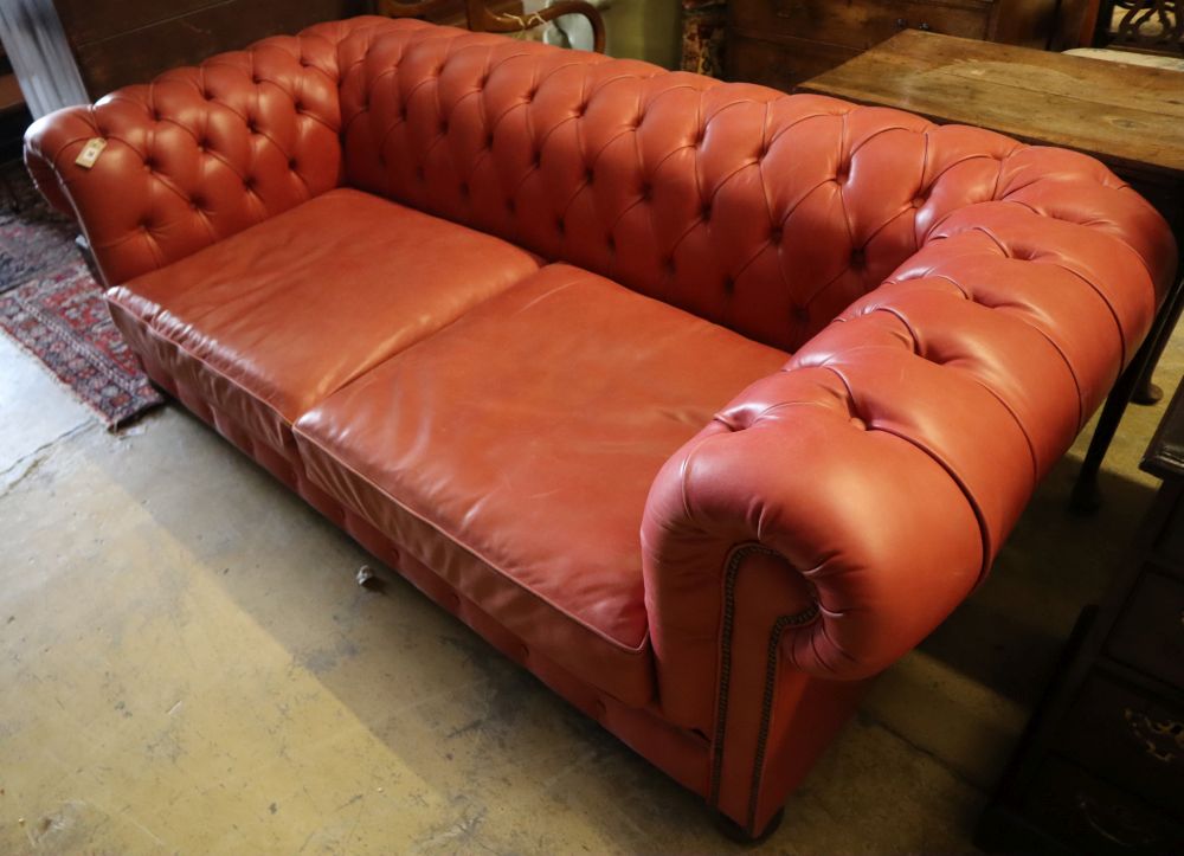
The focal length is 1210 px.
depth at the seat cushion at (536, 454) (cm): 165.0
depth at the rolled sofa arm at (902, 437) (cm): 122.9
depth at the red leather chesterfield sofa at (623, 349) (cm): 183.3
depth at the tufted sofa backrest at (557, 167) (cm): 200.7
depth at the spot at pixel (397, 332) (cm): 194.2
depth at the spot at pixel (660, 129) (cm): 188.2
